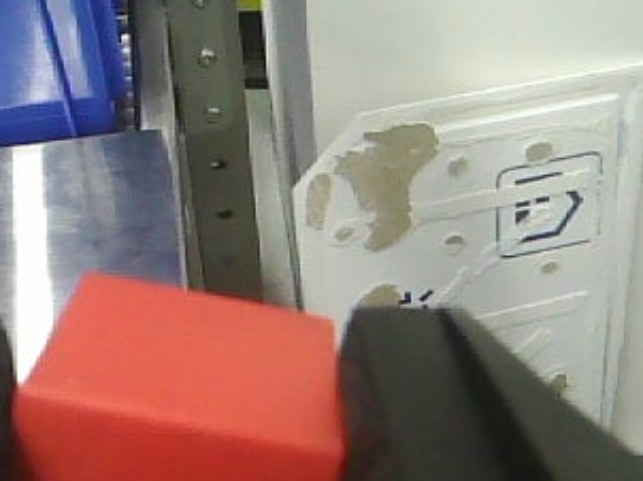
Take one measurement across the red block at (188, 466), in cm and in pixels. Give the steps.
Actual size ≈ 2.9 cm
Edge pixels: (17, 456), (338, 475)
Size in the image = √((338 − 17)² + (475 − 456)²) = 322 px
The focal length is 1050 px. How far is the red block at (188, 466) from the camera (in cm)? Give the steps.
Depth = focal length × actual size ÷ size in the image = 1050 × 2.9 ÷ 322 = 9.5 cm
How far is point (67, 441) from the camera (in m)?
0.09
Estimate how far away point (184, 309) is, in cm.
10.8
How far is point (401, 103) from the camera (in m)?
0.87
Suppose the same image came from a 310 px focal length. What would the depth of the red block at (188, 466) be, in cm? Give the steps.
Depth = focal length × actual size ÷ size in the image = 310 × 2.9 ÷ 322 = 2.8 cm
